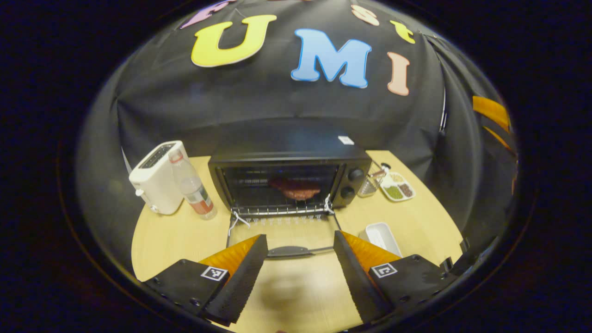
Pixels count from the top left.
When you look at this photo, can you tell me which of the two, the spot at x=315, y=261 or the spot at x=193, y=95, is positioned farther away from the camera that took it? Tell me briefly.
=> Farther: the spot at x=193, y=95
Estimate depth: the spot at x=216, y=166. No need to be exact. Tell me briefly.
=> Depth: 10 in.
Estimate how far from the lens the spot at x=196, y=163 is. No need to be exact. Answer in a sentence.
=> The depth is 22 in.
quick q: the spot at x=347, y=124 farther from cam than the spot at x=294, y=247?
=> yes
